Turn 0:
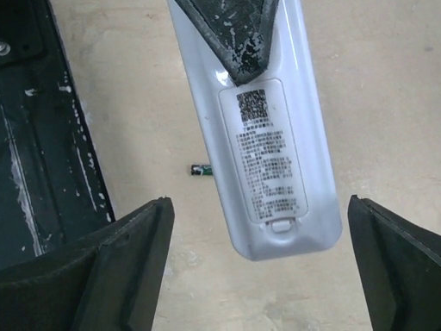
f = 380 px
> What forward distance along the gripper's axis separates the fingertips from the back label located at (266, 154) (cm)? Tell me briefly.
Approximately 0.7 centimeters.
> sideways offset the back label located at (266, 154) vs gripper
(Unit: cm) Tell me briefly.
Just about 0.2 centimeters to the right.
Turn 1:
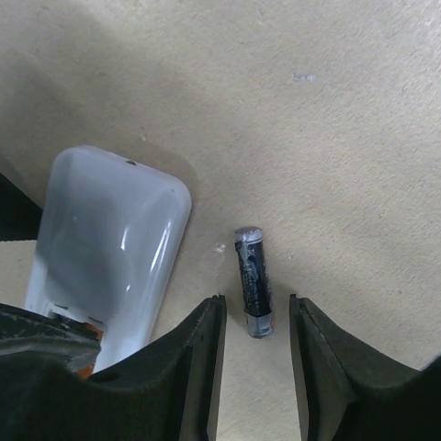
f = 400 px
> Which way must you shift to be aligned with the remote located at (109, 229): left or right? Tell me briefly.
My answer: left.
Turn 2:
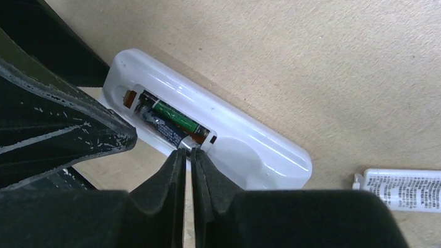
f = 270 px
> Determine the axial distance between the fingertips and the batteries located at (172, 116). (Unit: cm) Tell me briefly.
About 2.0 centimeters along the axis.
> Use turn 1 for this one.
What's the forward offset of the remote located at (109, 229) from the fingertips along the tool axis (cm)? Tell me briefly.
Approx. 1.1 centimeters.
